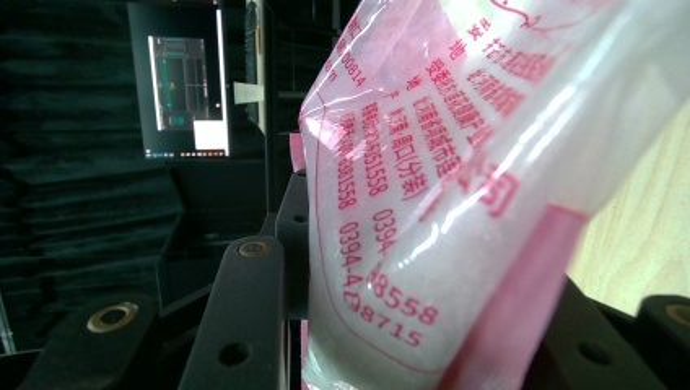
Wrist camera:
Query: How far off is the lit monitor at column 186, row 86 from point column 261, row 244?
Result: 1843 mm
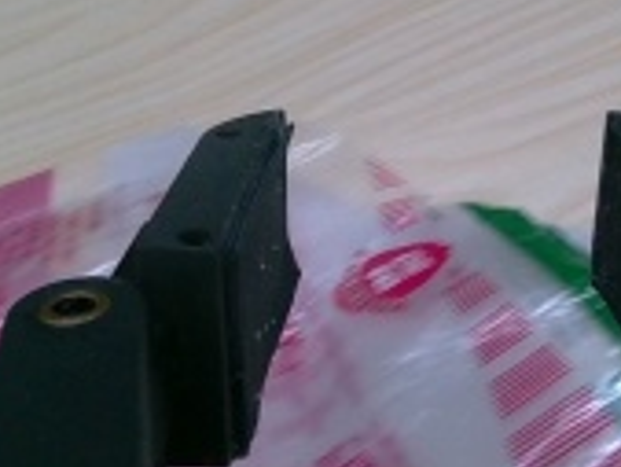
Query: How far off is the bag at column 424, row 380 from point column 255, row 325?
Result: 77 mm
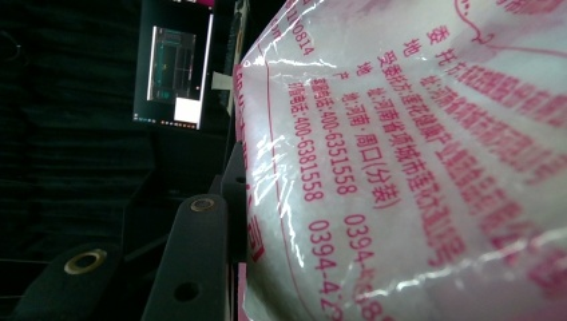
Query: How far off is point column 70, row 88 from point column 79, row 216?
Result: 916 mm
